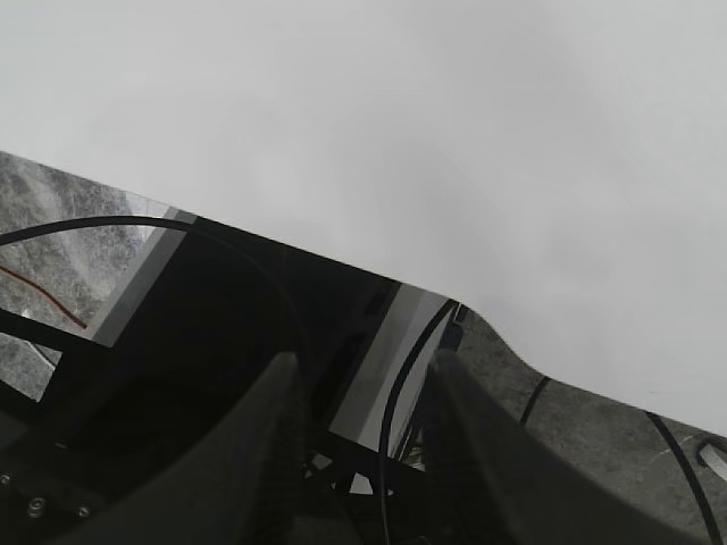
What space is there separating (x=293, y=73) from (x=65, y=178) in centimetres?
113.8

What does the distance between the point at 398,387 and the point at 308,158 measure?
0.14 m

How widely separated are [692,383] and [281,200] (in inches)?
8.44

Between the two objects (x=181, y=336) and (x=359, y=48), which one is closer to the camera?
(x=359, y=48)

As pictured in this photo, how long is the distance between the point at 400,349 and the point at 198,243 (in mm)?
266

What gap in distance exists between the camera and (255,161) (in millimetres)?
271

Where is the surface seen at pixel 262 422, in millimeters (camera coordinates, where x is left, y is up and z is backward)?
(16, -27, -88)

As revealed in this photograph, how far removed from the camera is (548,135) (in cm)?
23.9

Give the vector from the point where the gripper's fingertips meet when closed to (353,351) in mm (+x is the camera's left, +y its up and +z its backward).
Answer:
(11, -82, -475)

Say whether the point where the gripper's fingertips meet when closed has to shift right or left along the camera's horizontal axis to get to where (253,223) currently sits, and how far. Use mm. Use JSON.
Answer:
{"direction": "left", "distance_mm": 56}

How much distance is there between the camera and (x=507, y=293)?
0.27m

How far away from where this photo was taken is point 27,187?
1.24 meters

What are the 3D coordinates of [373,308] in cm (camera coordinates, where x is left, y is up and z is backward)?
(-0.9, -6.5, -63.0)

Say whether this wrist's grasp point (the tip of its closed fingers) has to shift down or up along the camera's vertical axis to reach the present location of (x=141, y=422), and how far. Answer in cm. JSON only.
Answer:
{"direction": "down", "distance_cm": 10.5}

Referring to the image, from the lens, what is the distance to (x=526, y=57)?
0.753 feet

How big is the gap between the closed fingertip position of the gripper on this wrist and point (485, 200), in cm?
15.2

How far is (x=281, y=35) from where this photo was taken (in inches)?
9.72

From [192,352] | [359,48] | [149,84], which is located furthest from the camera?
[192,352]

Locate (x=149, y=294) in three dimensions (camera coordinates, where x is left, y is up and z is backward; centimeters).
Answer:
(22.6, -4.6, -58.5)

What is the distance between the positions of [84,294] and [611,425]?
118.8 cm

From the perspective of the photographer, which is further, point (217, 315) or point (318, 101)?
point (217, 315)

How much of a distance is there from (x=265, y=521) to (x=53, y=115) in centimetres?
27.4

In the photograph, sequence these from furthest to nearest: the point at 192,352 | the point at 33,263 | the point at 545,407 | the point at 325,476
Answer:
the point at 33,263, the point at 545,407, the point at 192,352, the point at 325,476

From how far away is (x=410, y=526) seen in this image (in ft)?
1.08

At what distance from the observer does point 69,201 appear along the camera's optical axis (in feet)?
4.04

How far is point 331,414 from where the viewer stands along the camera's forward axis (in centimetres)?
56.1

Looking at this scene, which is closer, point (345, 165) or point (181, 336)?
point (345, 165)
